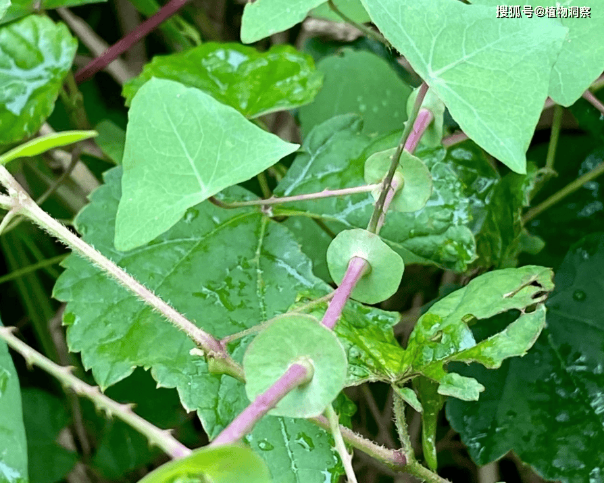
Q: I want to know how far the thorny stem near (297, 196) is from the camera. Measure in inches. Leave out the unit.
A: 10
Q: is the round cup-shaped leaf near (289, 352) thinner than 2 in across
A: Yes.
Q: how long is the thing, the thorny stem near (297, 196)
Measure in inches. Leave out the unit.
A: 2
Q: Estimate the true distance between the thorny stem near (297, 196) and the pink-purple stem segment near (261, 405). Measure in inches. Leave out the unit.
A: 3
